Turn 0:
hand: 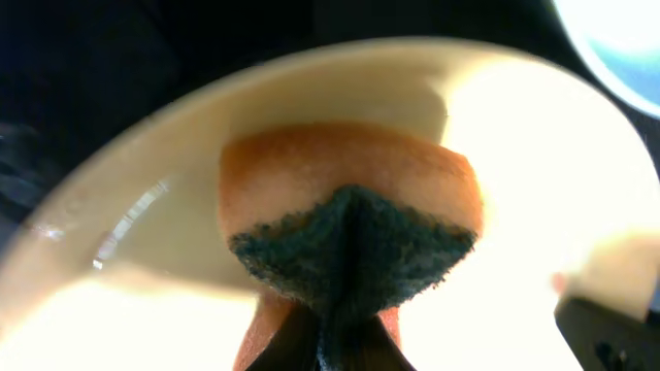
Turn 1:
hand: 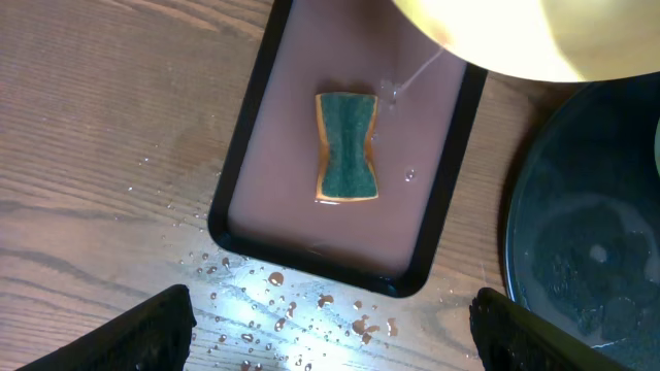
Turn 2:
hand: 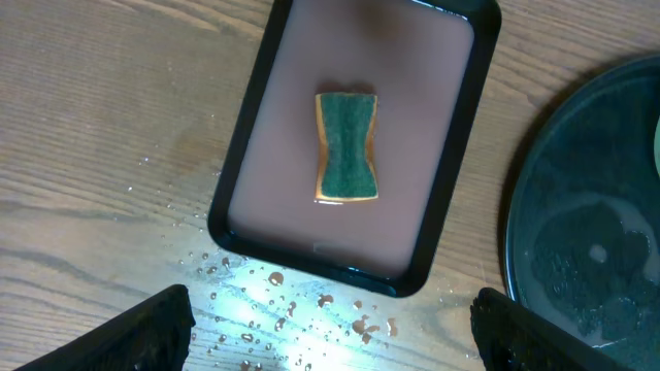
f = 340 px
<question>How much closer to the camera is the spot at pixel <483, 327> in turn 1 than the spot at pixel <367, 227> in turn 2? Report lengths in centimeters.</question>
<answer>22.3cm.</answer>
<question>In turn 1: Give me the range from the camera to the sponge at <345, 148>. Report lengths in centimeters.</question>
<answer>28.4cm.</answer>
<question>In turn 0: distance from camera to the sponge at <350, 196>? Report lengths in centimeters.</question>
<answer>7.6cm.</answer>
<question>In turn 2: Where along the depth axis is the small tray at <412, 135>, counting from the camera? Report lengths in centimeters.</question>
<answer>31.5cm.</answer>
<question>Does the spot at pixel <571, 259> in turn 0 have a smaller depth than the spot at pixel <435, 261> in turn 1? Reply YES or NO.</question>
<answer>YES.</answer>
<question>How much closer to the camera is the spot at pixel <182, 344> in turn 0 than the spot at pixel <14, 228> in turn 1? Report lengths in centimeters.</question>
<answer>19.2cm.</answer>
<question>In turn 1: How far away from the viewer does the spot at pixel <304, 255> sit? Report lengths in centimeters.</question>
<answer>30.8cm.</answer>
